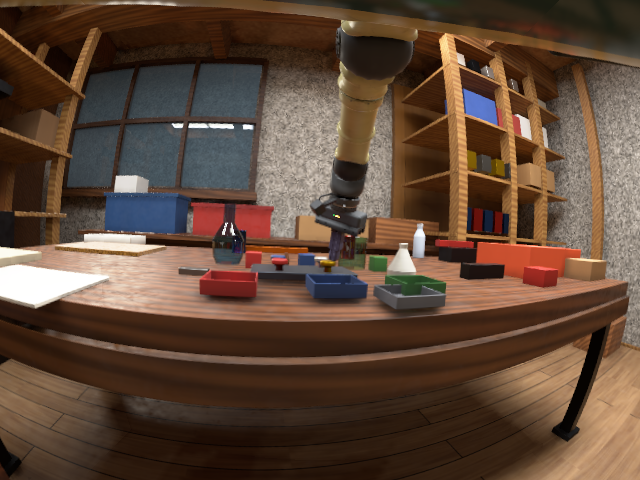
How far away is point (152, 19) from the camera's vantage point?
1669mm

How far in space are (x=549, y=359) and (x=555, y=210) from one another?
6.374 ft

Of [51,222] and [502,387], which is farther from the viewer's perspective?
[51,222]

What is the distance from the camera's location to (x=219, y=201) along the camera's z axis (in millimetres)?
2840

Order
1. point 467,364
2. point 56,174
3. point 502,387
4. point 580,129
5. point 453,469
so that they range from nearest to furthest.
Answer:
point 467,364 → point 453,469 → point 502,387 → point 56,174 → point 580,129

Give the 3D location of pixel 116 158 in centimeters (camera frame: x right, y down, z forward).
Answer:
(-227.3, -91.0, 246.3)

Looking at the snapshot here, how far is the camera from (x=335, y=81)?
302.1 centimetres

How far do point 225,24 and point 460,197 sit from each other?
111.05 inches

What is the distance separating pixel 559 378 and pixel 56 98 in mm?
4545

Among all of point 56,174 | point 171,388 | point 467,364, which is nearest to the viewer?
point 171,388

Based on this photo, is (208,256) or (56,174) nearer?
(208,256)

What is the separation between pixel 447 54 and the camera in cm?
191.4

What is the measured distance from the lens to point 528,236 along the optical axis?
300.0 cm

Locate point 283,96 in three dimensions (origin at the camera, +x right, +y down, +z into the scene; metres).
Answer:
(-0.419, -1.648, 2.912)

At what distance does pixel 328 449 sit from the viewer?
3.113 ft

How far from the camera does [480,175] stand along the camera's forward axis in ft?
6.515

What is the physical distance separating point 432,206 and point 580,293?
269.4 cm

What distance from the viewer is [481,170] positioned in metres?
1.999

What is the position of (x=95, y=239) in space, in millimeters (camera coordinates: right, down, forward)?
(-1172, -3, 1135)

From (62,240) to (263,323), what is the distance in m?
3.731

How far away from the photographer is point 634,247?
4.836 feet

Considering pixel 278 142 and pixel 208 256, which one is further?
pixel 278 142

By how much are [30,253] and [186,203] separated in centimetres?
192.9
